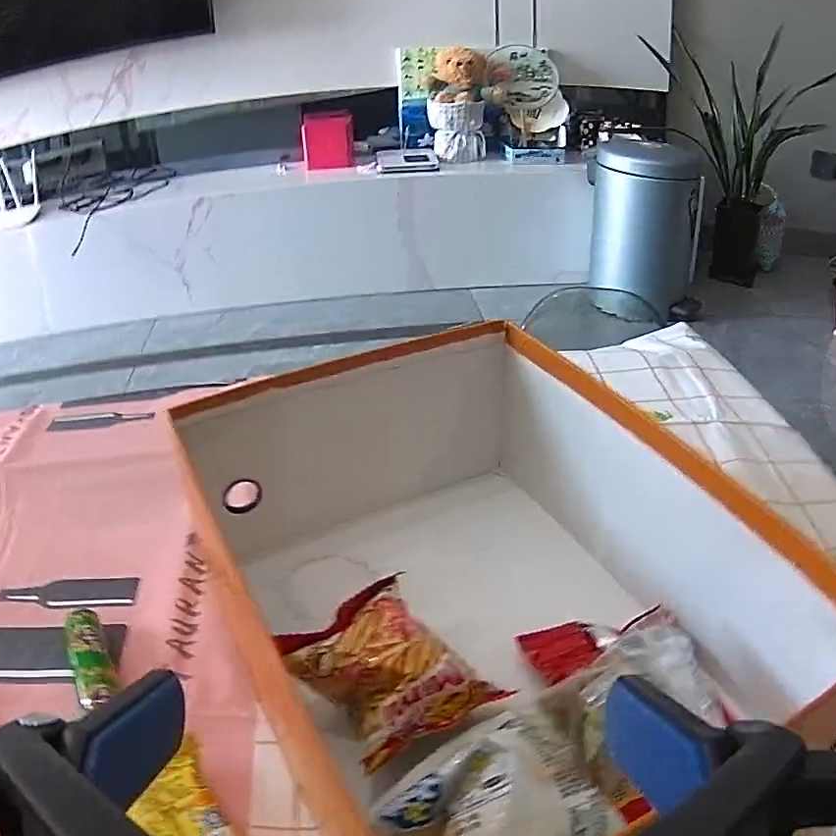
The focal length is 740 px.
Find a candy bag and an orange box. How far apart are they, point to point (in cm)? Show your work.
Candy bag: at (399, 686), depth ≈ 30.9 cm
Orange box: at (465, 460), depth ≈ 48.0 cm
Difference in the image plane ≈ 11.6 cm
Depth difference = 48.0 − 30.9 = 17.1 cm
Straight-line distance = √(difference in the image plane² + depth difference²) = √(11.6² + 17.1²) = 20.7 cm
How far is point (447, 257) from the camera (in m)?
1.696
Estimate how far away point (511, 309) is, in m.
1.650
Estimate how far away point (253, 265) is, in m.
1.658
